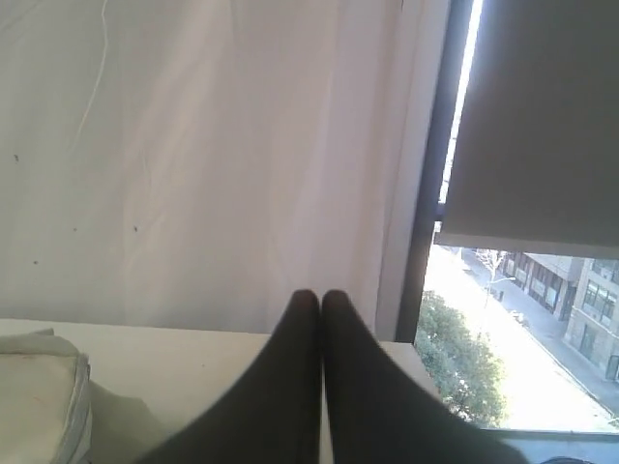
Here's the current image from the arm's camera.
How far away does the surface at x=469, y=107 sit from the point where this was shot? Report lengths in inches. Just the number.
38.2

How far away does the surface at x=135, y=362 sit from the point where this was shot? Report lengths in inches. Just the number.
28.7

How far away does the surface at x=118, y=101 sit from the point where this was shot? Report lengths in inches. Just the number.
28.6

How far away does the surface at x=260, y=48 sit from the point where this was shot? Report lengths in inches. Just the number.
28.7

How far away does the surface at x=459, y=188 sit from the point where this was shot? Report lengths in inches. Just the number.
41.8

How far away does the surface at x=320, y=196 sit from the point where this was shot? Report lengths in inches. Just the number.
32.7

